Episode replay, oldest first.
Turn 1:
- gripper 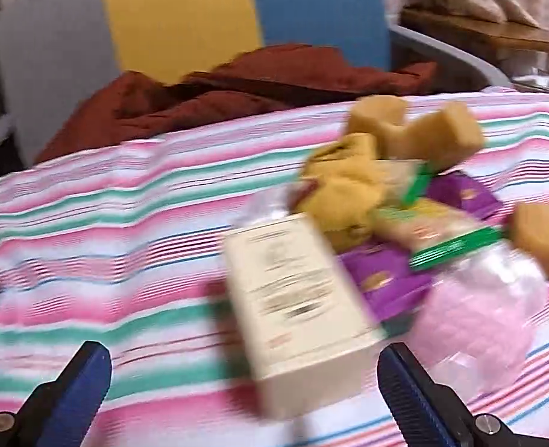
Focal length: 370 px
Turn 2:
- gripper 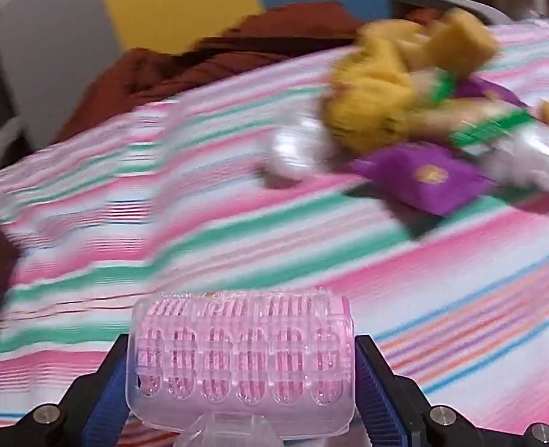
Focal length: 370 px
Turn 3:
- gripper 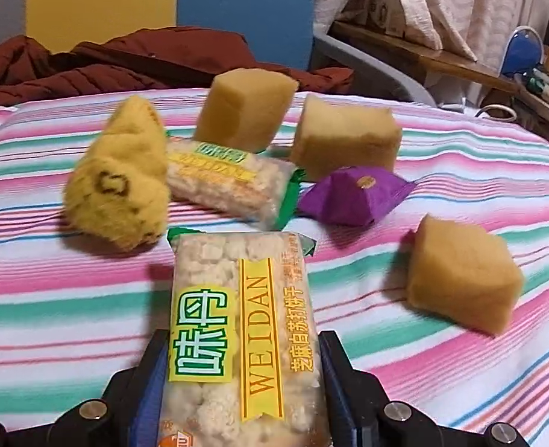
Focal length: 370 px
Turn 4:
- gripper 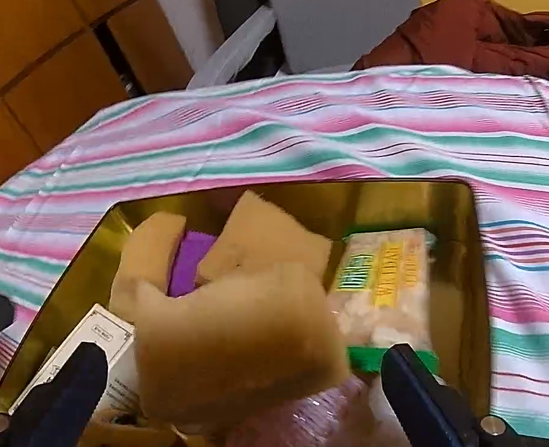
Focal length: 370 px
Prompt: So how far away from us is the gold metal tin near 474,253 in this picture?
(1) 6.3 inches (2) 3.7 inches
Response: 1

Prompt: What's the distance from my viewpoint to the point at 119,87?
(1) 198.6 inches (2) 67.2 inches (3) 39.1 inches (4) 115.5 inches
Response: 3

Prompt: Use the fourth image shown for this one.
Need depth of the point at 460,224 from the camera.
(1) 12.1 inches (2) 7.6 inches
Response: 2

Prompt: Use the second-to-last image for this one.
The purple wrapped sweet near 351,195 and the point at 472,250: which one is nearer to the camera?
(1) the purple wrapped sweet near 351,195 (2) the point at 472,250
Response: 2

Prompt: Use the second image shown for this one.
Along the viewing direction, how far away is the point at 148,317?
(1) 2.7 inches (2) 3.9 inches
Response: 2

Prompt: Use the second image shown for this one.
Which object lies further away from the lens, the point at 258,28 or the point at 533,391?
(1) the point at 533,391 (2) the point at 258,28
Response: 2

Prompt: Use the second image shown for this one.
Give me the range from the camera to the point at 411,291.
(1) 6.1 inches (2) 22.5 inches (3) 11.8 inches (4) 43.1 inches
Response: 1

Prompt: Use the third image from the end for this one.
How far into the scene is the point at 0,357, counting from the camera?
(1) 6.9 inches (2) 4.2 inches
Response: 1

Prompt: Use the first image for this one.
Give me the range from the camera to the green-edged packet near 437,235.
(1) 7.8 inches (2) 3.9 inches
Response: 1

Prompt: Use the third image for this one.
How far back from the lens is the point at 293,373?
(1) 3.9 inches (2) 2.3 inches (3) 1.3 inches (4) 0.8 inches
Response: 1

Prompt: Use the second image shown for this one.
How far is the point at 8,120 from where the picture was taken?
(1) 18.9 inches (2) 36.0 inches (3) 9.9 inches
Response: 2

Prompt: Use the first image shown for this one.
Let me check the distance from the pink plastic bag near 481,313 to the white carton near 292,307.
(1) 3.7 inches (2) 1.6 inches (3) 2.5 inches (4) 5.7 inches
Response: 1

